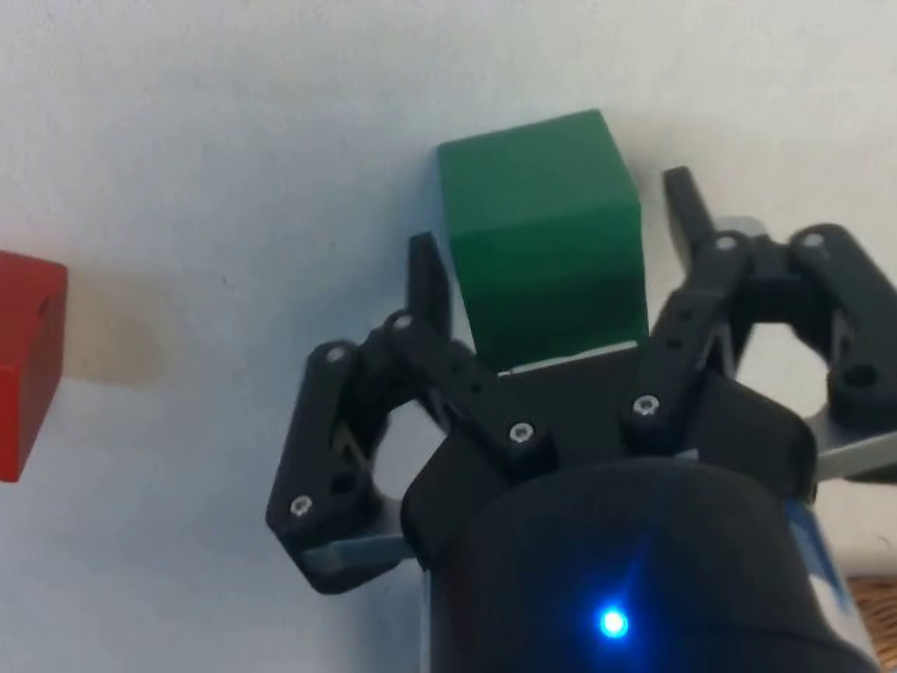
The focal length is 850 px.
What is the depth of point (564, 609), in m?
0.107
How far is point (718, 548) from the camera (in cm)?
10.9
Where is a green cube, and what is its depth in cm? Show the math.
Pixel: (540, 209)
Edge pixels: (452, 260), (639, 220)
Size in the image = √((639 − 452)² + (260 − 220)²) = 191 px
Real size ≈ 4.6 cm
Depth = focal length × real size ÷ size in the image = 850 × 4.6 ÷ 191 = 20.5 cm
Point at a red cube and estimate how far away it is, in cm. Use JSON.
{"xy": [21, 365], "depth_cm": 23.3}
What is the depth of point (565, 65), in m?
0.239
